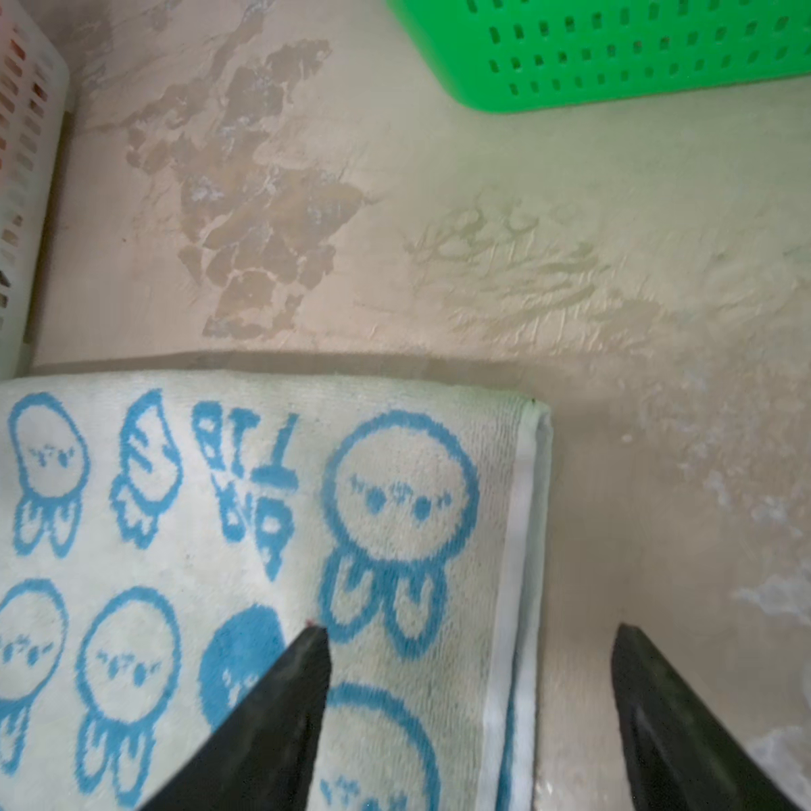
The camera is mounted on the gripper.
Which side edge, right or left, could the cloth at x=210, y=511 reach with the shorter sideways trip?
left
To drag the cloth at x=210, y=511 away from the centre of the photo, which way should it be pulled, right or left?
left
